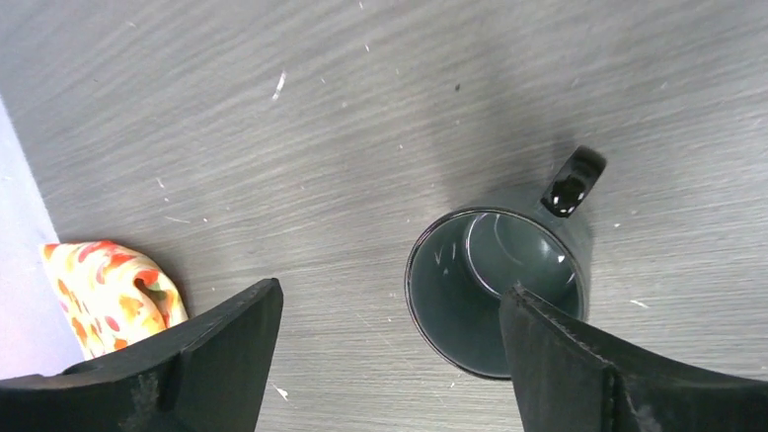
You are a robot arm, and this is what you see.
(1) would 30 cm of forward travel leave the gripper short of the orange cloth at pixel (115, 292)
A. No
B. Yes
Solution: A
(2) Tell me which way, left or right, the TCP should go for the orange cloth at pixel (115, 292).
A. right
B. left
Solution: B
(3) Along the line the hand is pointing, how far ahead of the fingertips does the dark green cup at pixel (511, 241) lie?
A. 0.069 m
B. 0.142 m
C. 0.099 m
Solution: C
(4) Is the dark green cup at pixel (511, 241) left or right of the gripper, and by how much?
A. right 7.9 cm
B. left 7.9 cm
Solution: A
